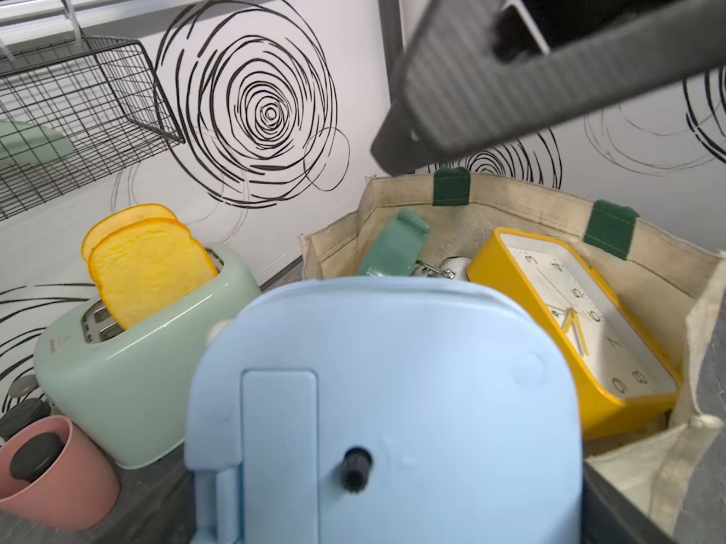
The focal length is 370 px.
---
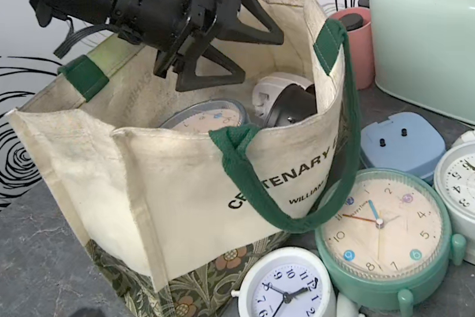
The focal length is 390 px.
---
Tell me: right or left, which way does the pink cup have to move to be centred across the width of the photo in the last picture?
left
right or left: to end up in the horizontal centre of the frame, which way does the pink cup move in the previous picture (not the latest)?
right
